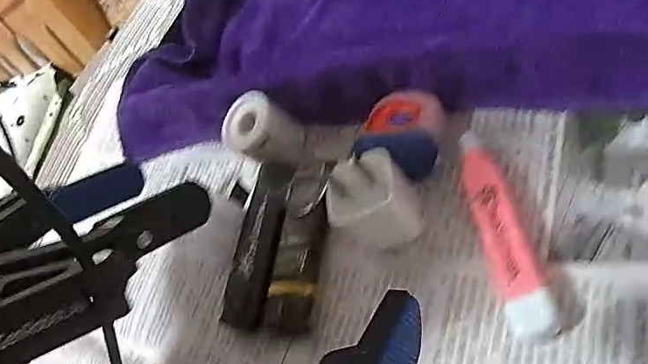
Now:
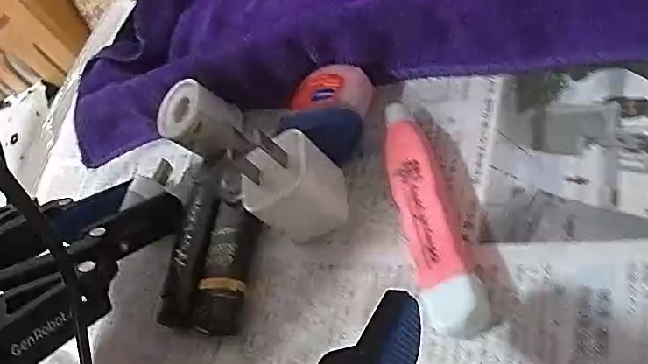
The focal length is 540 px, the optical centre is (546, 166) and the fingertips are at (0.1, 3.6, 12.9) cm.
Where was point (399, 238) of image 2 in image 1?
[475, 253]
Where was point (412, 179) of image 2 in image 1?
[490, 203]
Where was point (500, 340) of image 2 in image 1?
[570, 344]
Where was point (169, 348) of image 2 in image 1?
[236, 348]
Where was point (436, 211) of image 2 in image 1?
[514, 232]
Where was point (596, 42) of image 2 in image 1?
out of view
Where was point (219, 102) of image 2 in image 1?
[284, 116]
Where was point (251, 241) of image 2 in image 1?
[320, 250]
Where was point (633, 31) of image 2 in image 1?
out of view
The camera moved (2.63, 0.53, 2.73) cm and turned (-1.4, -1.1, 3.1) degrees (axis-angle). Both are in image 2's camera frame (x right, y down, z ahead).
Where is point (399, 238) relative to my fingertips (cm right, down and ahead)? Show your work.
Same point in image 1: (475, 253)
Lens distortion: small
With the camera's turn undone = (475, 253) rotated by (1.4, 1.1, -3.1) degrees = (490, 243)
Disparity in x = 490 − 399 = 91 px
Pixels from centre = 490 − 546 = -56 px
Depth = (focal length × move right − pixels from centre × move ahead) / disparity = (540 × 2.63 − (-56) × 2.73) / 91 = (1420.2 − (-152.88)) / 91 = 1573.08 / 91 = 17.3 cm
Right of the camera = (x − centre x) × depth / focal length = (399 − 546) × 17.3 / 540 = -4.7 cm
Down from the camera = (y − centre y) × depth / focal length = (238 − 166) × 17.3 / 540 = 2.3 cm
From the fingertips = (right, down, depth) − fingertips = (-4.7, 2.3, 17.3) − (0.1, 3.6, 12.9) = (-4.8, -1.3, 4.4) cm
Between the fingers? no
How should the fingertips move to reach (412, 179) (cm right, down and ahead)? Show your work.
Same point in image 1: (490, 203)
Lens distortion: small
With the camera's turn undone = (490, 203) rotated by (1.4, 1.1, -3.1) degrees = (502, 192)
Disparity in x = 502 − 412 = 90 px
Pixels from centre = 502 − 546 = -44 px
Depth = (focal length × move right − pixels from centre × move ahead) / disparity = (540 × 2.63 − (-44) × 2.73) / 90 = (1420.2 − (-120.12)) / 90 = 1540.32 / 90 = 17.1 cm
Right of the camera = (x − centre x) × depth / focal length = (412 − 546) × 17.1 / 540 = -4.2 cm
Down from the camera = (y − centre y) × depth / focal length = (179 − 166) × 17.1 / 540 = 0.4 cm
From the fingertips = (right, down, depth) − fingertips = (-4.2, 0.4, 17.1) − (0.1, 3.6, 12.9) = (-4.3, -3.2, 4.2) cm
Between the fingers? no
